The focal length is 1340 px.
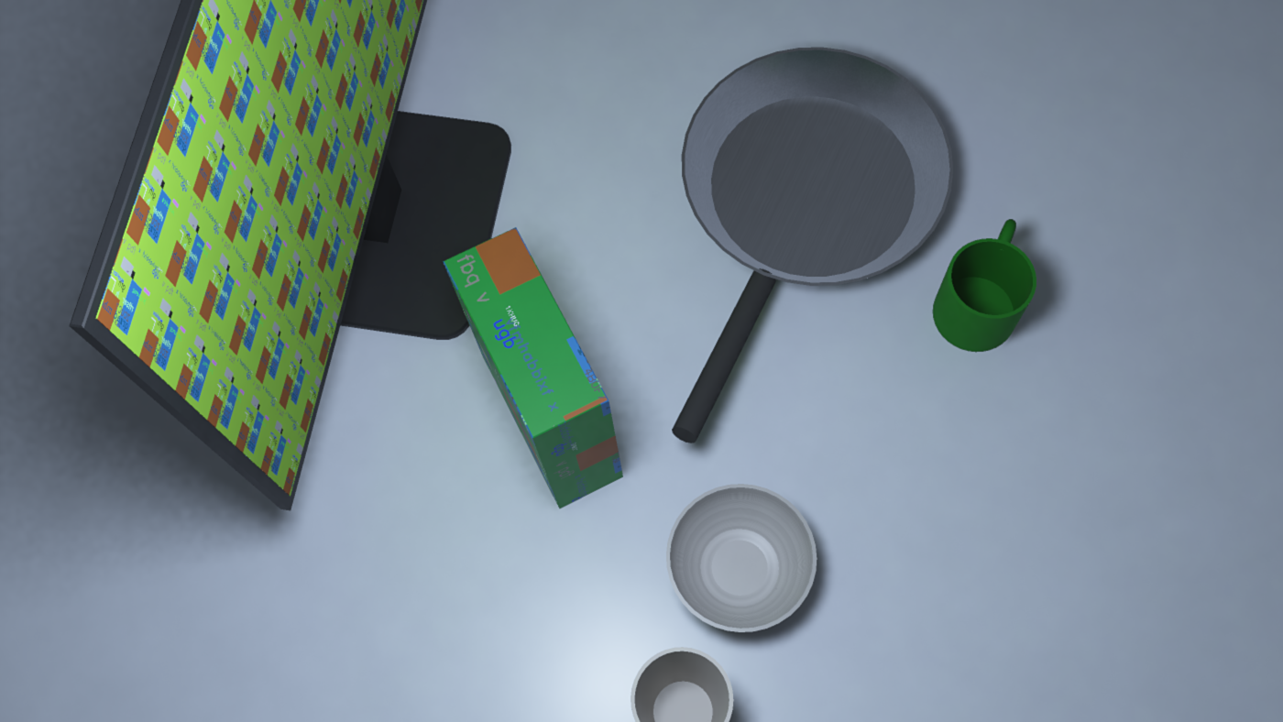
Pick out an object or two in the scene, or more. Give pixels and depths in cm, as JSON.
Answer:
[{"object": "monitor", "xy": [281, 219], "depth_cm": 92.7}, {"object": "pan", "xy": [808, 182], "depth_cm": 122.7}]

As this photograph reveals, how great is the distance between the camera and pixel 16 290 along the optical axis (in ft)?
4.016

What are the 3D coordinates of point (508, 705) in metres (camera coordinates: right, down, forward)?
(-0.107, 0.276, 1.076)

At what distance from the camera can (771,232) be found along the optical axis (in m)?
1.211

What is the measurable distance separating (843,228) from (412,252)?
0.390m

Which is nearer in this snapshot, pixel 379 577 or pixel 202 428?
pixel 202 428

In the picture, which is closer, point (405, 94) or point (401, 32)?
point (401, 32)

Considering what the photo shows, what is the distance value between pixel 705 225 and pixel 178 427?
19.41 inches

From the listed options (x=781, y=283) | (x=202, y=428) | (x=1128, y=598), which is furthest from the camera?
(x=781, y=283)

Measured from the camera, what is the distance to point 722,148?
124.3 centimetres

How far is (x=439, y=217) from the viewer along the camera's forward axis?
1223 mm

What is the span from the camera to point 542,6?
4.303 ft

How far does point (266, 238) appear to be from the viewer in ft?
2.968

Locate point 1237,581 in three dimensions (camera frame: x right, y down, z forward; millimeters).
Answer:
(484, 179, 1088)

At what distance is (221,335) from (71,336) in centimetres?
42.9

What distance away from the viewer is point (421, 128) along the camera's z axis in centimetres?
125.7

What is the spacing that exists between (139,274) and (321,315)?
0.303m

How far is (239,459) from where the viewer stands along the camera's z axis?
3.004 feet
